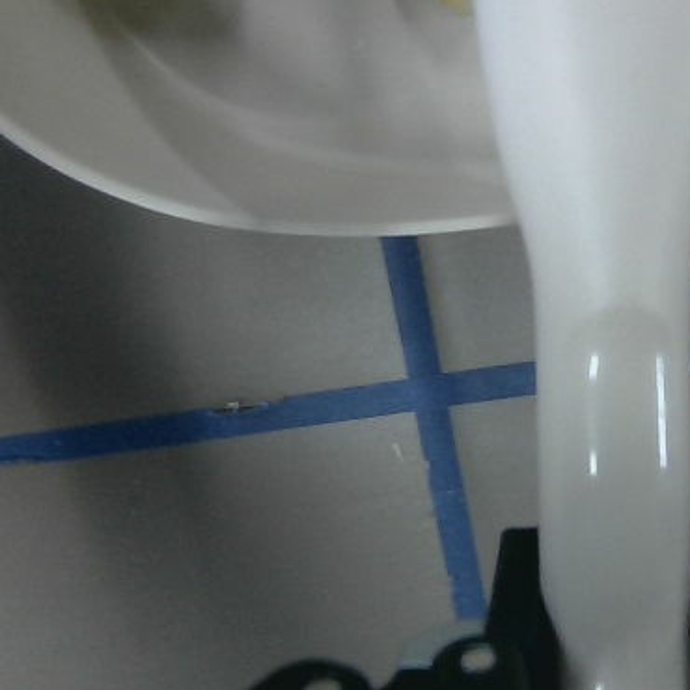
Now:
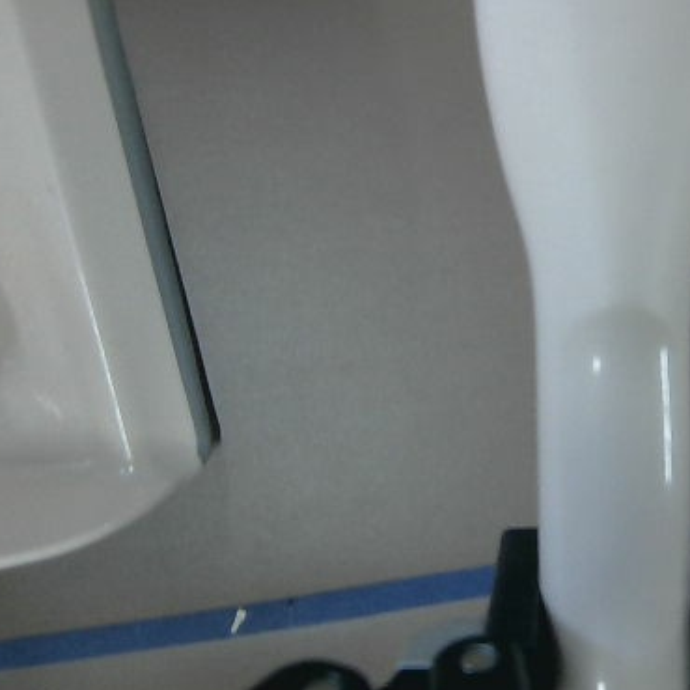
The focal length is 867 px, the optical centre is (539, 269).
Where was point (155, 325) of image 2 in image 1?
hidden
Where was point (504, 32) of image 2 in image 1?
moved
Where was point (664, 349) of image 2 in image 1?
moved
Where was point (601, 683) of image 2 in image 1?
moved
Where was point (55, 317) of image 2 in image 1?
hidden
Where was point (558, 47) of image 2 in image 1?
moved
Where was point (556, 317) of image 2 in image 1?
moved
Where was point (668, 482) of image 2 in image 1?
moved
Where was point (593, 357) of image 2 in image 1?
moved
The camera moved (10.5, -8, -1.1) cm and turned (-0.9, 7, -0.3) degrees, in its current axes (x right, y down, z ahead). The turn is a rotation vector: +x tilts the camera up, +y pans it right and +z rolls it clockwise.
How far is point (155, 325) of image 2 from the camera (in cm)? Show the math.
Match in image 1: hidden, so can't triangulate
Depth by eye: about 22.4 cm
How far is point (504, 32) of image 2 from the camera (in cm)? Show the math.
Match in image 1: it moved, so can't triangulate
Depth by eye: about 12.3 cm
